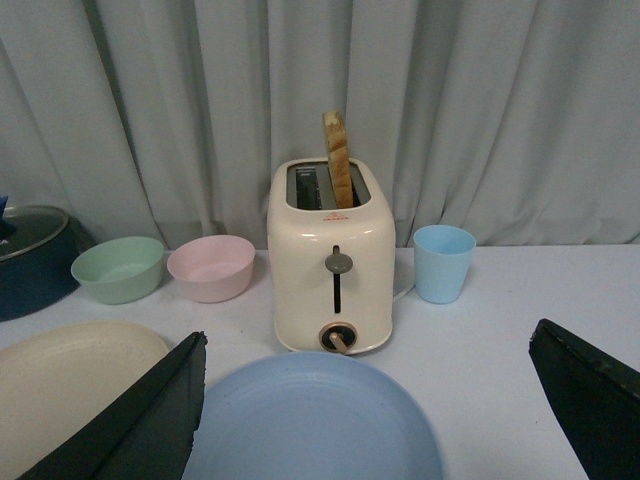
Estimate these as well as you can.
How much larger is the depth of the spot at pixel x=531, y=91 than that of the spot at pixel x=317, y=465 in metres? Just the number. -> 0.164
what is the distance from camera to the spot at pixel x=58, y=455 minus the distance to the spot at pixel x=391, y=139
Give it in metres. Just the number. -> -0.449
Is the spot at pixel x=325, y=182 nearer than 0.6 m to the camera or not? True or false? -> true
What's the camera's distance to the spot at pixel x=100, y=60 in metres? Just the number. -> 0.479
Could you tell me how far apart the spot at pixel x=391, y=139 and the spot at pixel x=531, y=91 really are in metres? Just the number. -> 0.184
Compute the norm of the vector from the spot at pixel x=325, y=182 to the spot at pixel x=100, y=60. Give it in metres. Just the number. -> 0.311
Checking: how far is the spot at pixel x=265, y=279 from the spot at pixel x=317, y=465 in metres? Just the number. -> 0.294
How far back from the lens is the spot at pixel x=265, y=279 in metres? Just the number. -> 0.583
